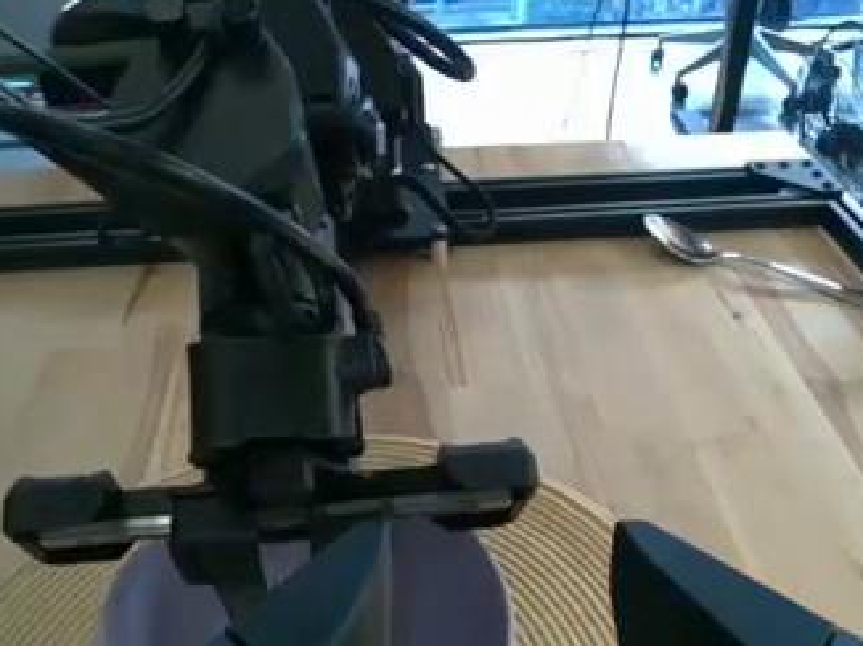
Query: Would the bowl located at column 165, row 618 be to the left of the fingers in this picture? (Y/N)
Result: Y
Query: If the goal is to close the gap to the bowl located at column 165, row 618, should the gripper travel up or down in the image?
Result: Down
